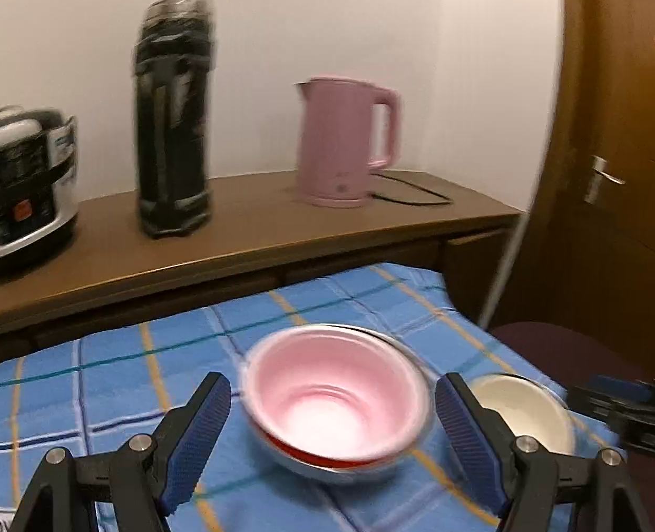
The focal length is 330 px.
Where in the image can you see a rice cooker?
(12, 191)

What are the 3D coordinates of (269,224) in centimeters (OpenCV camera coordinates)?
(-8.5, -6.2, 47.0)

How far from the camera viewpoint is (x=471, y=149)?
0.88 meters

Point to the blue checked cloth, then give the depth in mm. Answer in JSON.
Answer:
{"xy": [107, 402], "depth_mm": 210}

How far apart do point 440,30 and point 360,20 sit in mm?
333

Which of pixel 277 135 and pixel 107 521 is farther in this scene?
pixel 277 135

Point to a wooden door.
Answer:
[644, 191]

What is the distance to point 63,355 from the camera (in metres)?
0.24

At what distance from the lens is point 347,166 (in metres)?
0.54

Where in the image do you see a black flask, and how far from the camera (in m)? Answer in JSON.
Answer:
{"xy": [175, 122], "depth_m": 0.338}

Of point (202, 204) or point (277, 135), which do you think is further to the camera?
point (277, 135)

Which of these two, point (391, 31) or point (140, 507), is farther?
point (391, 31)

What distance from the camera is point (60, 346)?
251mm

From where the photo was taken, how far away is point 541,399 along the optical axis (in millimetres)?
214

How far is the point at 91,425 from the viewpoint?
7.33 inches

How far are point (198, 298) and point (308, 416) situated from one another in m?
0.21

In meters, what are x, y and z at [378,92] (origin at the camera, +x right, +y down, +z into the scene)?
(0.091, -0.314, 0.522)

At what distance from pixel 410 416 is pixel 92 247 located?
43.1 cm

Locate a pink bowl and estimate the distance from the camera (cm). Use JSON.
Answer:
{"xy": [333, 402], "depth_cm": 23.9}

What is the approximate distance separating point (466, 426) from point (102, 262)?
405 mm

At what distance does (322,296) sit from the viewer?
0.39 metres

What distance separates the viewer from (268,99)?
68.6cm
